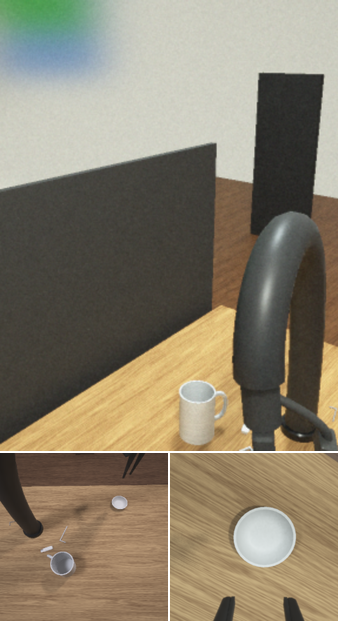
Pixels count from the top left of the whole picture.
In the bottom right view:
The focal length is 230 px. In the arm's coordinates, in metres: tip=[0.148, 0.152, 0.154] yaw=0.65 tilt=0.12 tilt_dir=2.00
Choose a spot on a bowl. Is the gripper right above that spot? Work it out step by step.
Bowl: pixel (264, 537)
Where the gripper would land: (256, 529)
Gap right in the image ≈ 0.011 m
Gap up in the image ≈ -0.009 m
Image right, in the arm's axes = (cos(yaw), sin(yaw)) = (cos(0.65), sin(0.65)) = (0.796, 0.605)
Image up, in the arm's axes = (-sin(yaw), cos(yaw)) = (-0.605, 0.796)
Move = gap right × image right + gap up × image up = 0.011 × (0.796, 0.605) + (-0.009) × (-0.605, 0.796) = (0.014, -0.001) m
Target = tip + move = (0.148, 0.152) + (0.014, -0.001) = (0.162, 0.151) m
Length of the move = √(0.014² + (-0.001)²) = 0.014 m
Lined up (within 0.02 m)? 0.014 < 0.02, so yes
